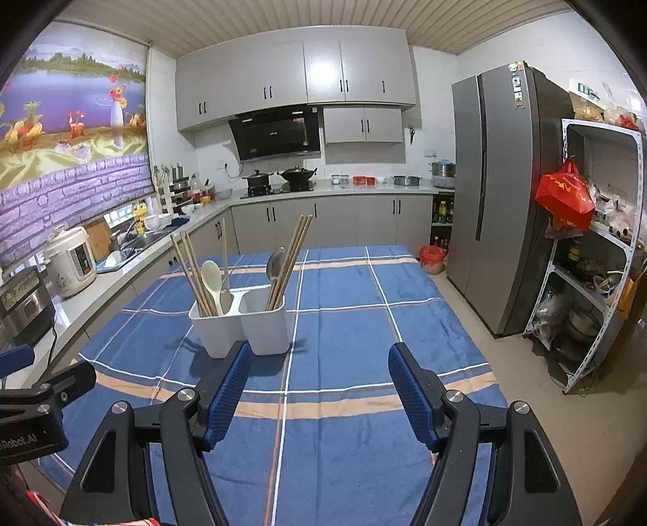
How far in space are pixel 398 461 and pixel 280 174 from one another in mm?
2477

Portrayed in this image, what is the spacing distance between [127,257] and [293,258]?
1204mm

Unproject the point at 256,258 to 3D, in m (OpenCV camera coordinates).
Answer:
(-0.199, -0.067, 0.770)

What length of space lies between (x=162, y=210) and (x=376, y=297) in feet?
7.078

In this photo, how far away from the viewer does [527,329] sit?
49.77 inches

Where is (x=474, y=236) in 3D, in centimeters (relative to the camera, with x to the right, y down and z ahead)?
(114.6, -32.0, 155.6)

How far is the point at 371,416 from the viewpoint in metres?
0.280

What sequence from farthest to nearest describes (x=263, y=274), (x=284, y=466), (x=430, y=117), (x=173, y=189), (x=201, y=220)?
1. (x=430, y=117)
2. (x=173, y=189)
3. (x=201, y=220)
4. (x=263, y=274)
5. (x=284, y=466)

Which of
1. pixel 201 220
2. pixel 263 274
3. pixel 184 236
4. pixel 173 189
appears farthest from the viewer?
pixel 173 189

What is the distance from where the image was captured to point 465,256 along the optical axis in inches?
68.21

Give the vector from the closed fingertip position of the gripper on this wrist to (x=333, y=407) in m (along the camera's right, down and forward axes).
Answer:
(0.017, 0.133, 0.170)

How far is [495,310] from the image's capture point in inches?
53.52

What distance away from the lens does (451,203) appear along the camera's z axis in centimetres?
225.0

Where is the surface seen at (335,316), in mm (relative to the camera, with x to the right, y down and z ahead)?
(32, 71, 481)

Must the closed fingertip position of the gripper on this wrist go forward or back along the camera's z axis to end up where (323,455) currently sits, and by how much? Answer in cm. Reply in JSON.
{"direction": "forward", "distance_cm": 10.8}

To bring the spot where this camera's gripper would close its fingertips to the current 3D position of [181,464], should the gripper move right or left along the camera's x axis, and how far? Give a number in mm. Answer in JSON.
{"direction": "left", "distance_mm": 38}

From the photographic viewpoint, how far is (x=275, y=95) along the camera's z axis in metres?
1.871

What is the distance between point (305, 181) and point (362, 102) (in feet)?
3.277

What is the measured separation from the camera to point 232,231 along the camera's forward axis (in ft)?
7.475

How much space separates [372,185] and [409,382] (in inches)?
102.02

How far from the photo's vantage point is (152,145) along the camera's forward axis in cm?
155.8

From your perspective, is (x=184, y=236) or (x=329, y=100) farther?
(x=329, y=100)

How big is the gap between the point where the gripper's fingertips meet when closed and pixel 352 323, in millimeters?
336

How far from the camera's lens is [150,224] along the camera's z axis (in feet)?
5.027

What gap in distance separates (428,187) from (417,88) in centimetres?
126.9

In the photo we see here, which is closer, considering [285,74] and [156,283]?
[156,283]

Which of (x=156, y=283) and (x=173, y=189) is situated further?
(x=173, y=189)
